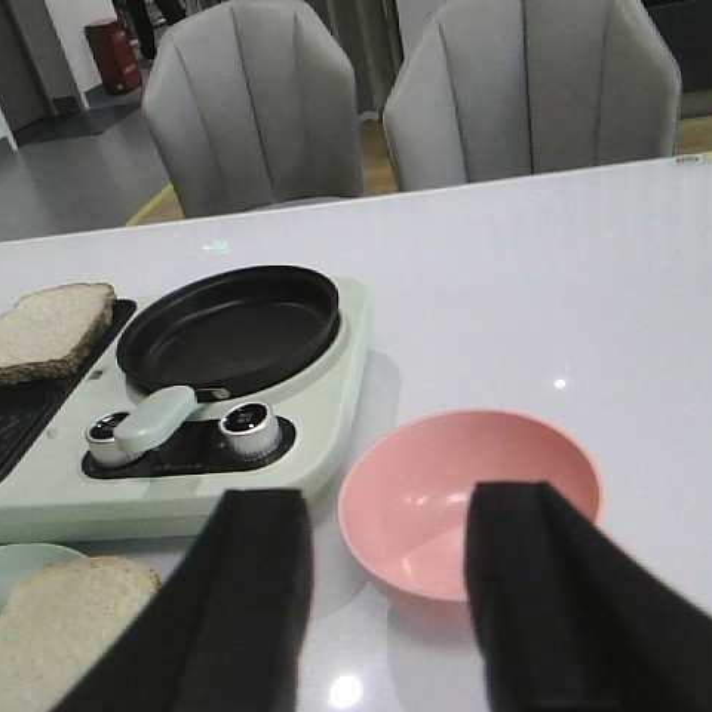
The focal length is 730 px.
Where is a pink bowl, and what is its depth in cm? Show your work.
Location: (407, 490)
Edges: (361, 563), (559, 433)
Span in the image = √((559 − 361)² + (563 − 433)²) = 237 px
Actual span ≈ 12.8 cm
Depth = focal length × actual span ÷ span in the image = 730 × 12.8 ÷ 237 = 39.4 cm
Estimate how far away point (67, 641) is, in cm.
35.9
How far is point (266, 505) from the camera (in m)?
0.104
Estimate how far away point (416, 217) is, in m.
0.831
